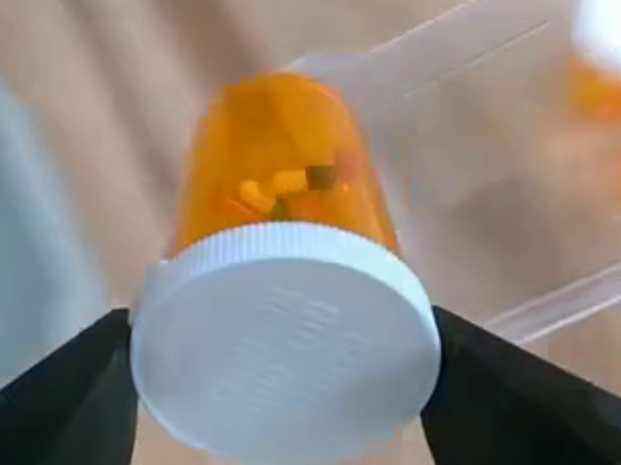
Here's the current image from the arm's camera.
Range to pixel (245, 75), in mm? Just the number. 358
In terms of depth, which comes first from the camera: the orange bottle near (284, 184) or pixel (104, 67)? orange bottle near (284, 184)
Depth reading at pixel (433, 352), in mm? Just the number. 93
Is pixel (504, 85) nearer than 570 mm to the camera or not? yes
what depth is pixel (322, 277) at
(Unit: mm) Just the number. 84
